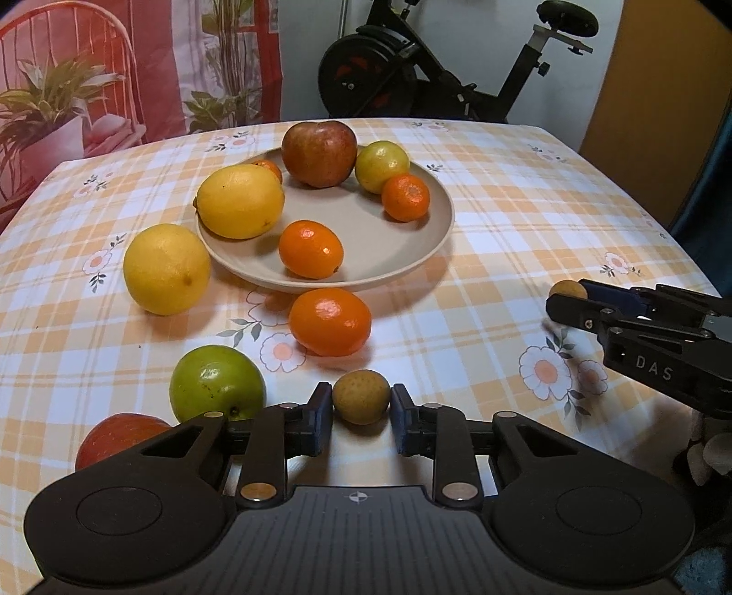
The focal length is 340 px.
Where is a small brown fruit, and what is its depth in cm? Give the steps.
Position in the image: (361, 396)
Opposite edges: (361, 369), (361, 425)
Size in the image = 425 - 369 = 56 px
Actual size ≈ 2.5 cm
Depth = focal length · actual size / size in the image = 340 · 2.5 / 56 = 15.2 cm
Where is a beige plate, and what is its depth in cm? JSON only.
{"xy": [366, 224], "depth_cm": 26.2}
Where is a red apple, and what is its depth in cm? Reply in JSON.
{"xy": [319, 153], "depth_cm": 25.5}
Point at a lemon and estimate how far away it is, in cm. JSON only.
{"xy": [240, 201], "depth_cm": 20.9}
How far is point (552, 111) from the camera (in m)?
1.03
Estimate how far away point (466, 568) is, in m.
0.04
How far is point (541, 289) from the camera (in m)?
0.23
